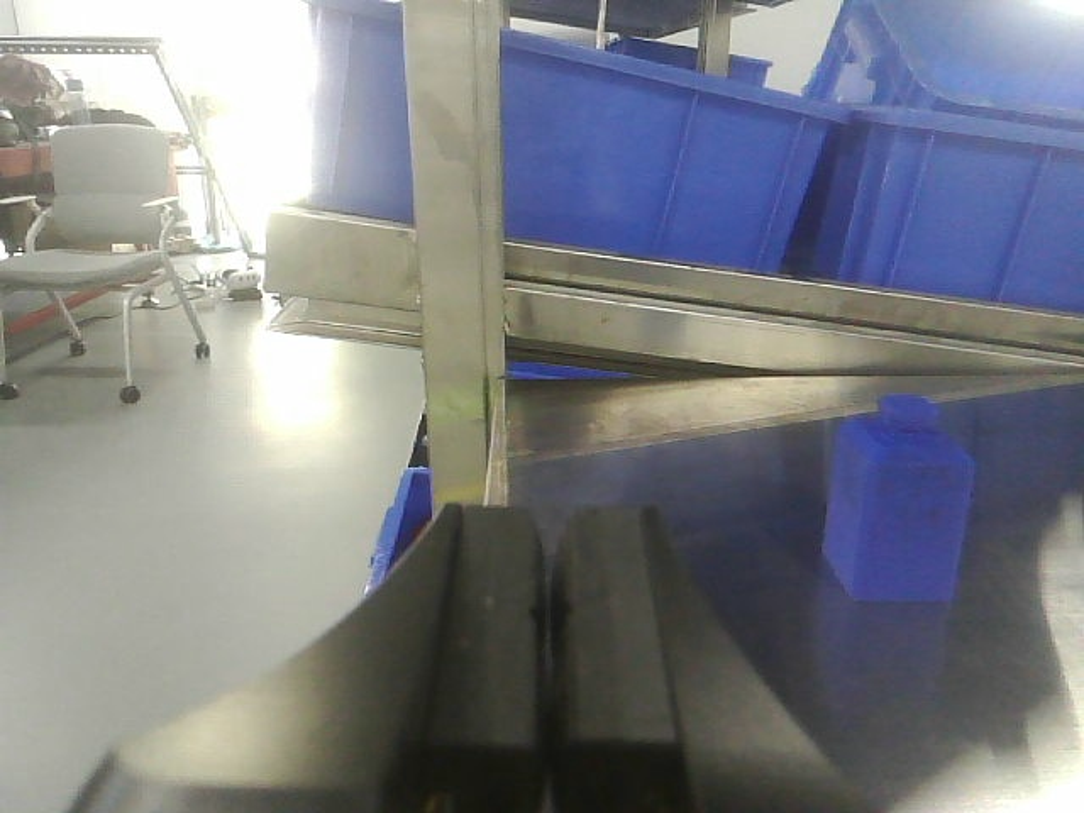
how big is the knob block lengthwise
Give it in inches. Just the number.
3.6
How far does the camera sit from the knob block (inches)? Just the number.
14.1
